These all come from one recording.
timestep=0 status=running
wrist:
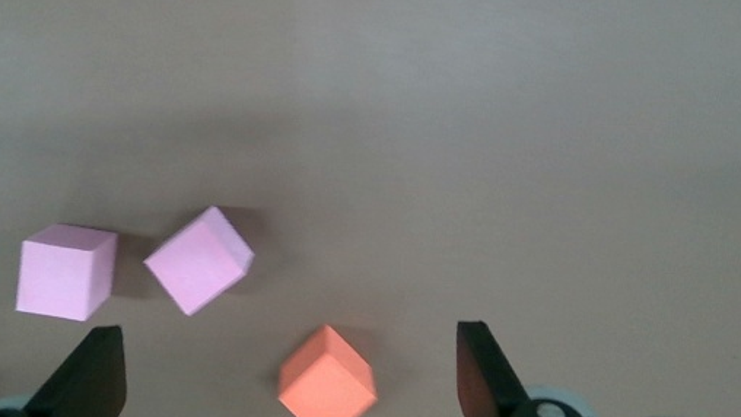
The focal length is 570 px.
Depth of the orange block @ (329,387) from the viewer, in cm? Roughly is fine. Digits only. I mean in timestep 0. 49
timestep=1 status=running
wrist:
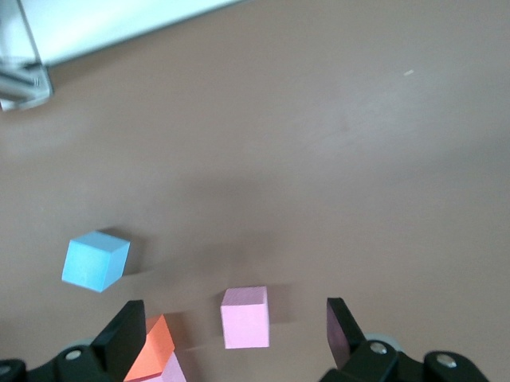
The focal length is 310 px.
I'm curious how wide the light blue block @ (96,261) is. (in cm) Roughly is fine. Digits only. 8
